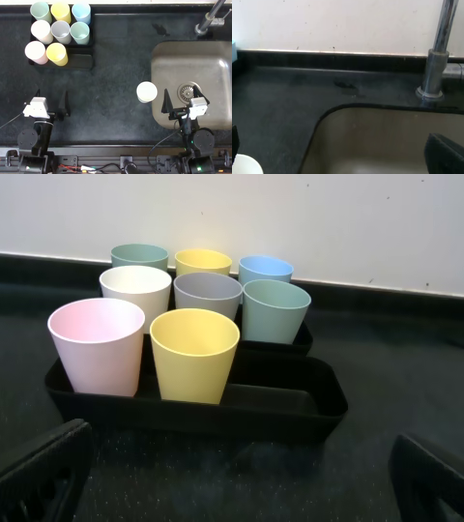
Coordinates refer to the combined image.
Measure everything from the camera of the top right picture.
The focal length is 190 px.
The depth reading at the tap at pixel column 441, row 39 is 36.0 cm.
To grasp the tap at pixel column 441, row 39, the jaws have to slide right.
